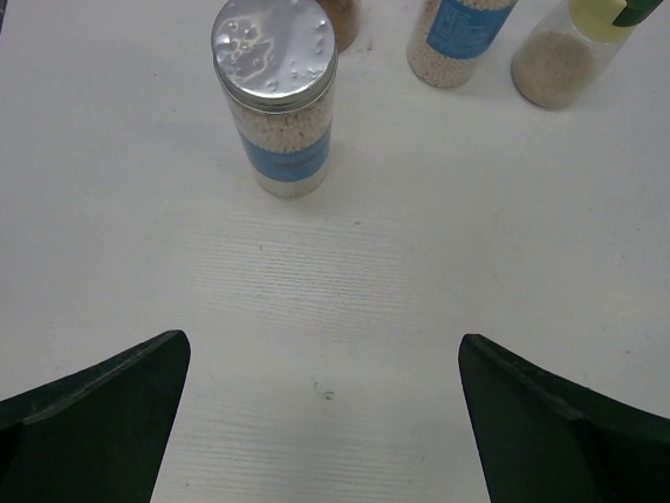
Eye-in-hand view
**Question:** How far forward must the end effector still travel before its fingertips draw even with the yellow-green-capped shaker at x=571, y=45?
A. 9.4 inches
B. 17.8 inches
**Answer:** A. 9.4 inches

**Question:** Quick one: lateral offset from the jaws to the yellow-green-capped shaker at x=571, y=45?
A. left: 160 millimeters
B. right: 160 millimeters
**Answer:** B. right: 160 millimeters

